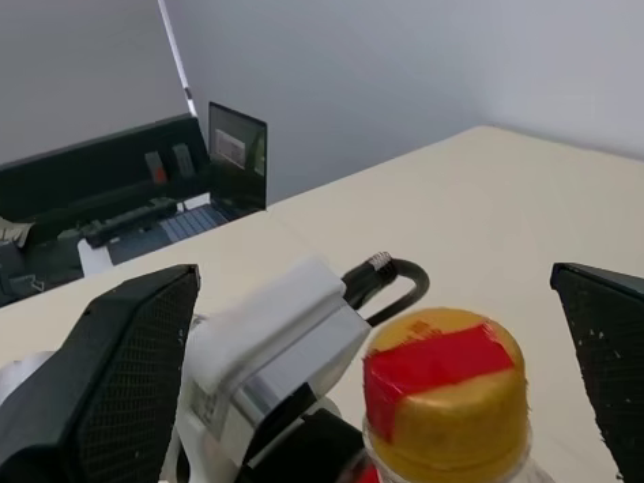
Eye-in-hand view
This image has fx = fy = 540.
(1) I need to know if the yellowish cap at <445, 385> is closer than 14 centimeters to the camera.
Solution: Yes.
(2) How far off is pixel <164, 372> from whoever took this picture, in cm? Leave out the unit.
Solution: 8.4
(3) Please report the distance between the lens and pixel <595, 324>. Report lengths in cm. Leave out the unit.
Solution: 8.8
(4) Find the distance between pixel <210, 359> and the camera. Report lengths in cm. Leave out the unit.
Solution: 12.7
